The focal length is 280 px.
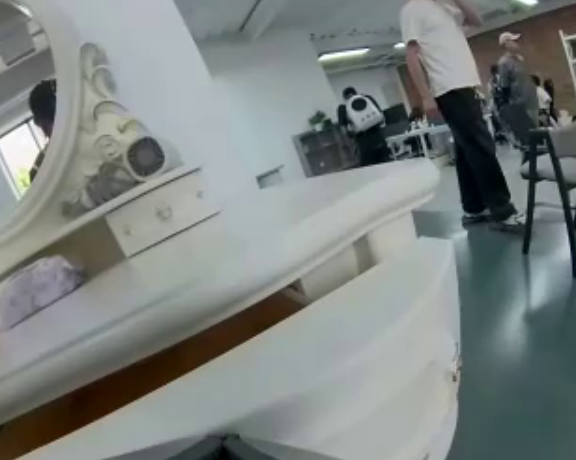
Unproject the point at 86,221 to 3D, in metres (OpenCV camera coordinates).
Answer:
(-0.286, -0.024, 0.347)

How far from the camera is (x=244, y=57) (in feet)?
11.104

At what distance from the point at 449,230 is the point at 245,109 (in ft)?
8.471

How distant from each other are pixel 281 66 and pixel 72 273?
12.940 ft

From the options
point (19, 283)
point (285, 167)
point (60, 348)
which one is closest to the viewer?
point (60, 348)

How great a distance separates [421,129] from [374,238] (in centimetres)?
534.2

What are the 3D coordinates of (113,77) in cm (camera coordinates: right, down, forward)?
(-31.1, -30.8, 46.0)

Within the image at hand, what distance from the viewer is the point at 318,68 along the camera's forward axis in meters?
3.865

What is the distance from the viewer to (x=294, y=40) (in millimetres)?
3700

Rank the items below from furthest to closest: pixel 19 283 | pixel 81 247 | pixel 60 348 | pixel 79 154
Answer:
pixel 79 154
pixel 81 247
pixel 19 283
pixel 60 348

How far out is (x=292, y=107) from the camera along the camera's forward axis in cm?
364.4

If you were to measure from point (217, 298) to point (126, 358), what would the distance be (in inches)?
2.58

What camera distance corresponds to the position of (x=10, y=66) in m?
2.337

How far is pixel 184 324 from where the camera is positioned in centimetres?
14.4

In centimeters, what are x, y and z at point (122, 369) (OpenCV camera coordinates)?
(-10.4, 8.6, 14.3)

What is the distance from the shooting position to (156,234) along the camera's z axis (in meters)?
0.400

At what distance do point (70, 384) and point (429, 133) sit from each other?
5.653m

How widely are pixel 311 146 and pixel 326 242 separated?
3.684 m

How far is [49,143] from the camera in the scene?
409 mm

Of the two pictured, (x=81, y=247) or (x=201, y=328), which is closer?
(x=201, y=328)

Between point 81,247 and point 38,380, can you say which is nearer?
point 38,380

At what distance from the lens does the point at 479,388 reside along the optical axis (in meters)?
0.701

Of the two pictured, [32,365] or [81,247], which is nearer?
[32,365]
